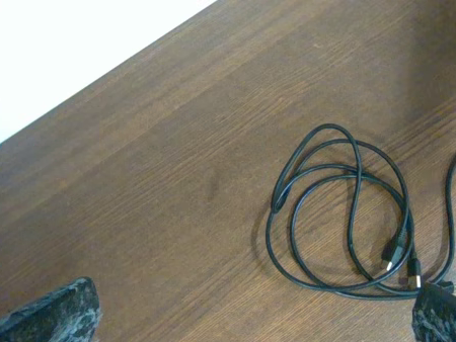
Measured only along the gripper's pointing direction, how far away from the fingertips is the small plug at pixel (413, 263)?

Approximately 231 millimetres.

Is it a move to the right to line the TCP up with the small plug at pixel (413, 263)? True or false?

true

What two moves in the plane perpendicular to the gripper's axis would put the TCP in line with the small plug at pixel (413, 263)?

Right by 177 millimetres; down by 180 millimetres.

